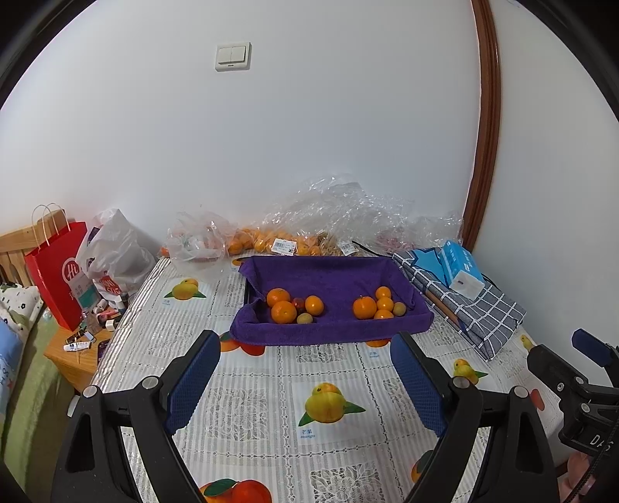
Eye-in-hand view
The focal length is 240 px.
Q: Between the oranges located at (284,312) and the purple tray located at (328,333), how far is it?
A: ~78 millimeters
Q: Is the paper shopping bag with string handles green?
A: No
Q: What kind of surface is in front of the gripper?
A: A table with a fruit-print tablecloth
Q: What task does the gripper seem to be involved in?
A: It seems to be picking up or sorting fruit on a purple cloth.
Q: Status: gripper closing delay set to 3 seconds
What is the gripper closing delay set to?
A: 3 seconds
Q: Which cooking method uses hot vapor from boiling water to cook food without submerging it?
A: Steaming
